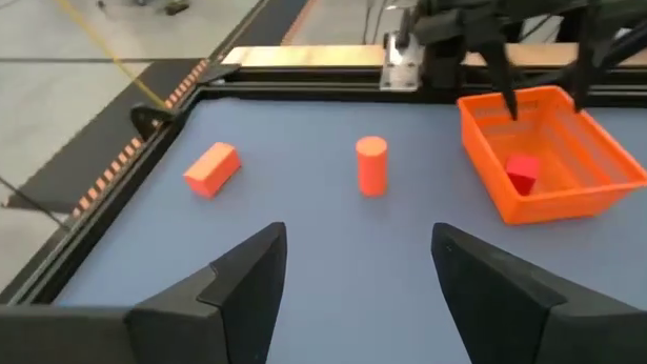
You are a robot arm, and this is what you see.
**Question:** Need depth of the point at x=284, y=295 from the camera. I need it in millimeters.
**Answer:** Its depth is about 303 mm.

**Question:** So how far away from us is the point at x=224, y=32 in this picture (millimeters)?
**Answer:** It's 3005 mm away.

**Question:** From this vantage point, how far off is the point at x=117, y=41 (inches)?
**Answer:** I'd estimate 124.1 in.

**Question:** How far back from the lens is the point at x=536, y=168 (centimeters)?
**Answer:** 32.2 cm or so.

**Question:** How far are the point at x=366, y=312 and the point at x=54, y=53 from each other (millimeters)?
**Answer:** roughly 3971 mm

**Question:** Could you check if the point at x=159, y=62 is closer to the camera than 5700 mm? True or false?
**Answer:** true

